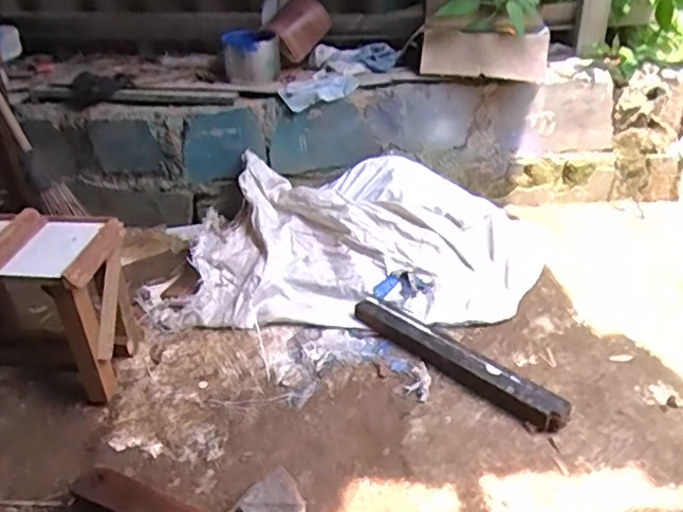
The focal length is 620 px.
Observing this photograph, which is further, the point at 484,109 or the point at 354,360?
the point at 484,109

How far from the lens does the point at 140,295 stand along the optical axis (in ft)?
4.77

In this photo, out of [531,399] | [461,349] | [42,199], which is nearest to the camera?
[531,399]

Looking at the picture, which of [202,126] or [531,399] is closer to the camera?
[531,399]

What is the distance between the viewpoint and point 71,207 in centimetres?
165.5

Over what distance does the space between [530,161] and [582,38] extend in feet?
1.20

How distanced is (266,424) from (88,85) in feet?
3.18

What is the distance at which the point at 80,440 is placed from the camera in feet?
3.82

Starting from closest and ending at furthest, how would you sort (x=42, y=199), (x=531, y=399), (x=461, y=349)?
(x=531, y=399) → (x=461, y=349) → (x=42, y=199)

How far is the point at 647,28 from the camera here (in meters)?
1.65

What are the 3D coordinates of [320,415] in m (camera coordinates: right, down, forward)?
(-0.039, 0.300, 1.169)

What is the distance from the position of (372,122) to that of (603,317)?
765mm

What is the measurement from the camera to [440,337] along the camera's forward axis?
49.56 inches

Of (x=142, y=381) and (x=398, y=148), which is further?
(x=398, y=148)

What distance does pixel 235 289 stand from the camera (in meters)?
1.42

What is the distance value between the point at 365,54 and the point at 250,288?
31.27 inches

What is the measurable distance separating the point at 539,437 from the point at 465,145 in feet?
2.83

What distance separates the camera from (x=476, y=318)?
133.6cm

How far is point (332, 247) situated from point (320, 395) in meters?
0.39

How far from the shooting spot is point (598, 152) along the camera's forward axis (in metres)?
1.72

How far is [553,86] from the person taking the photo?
1636 mm

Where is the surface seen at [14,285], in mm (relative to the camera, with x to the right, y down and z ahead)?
(-731, 65, 1383)

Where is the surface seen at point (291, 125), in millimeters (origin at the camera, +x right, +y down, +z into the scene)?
(-132, -343, 1628)
